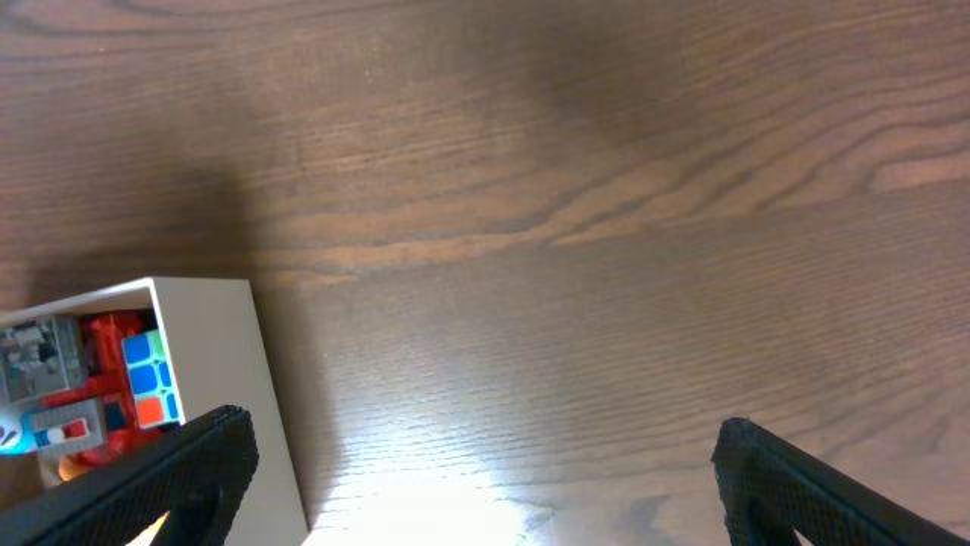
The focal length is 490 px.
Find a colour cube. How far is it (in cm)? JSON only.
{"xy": [146, 363], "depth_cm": 29.4}
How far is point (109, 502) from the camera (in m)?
0.07
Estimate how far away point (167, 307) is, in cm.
25.9
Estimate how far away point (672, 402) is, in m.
0.34
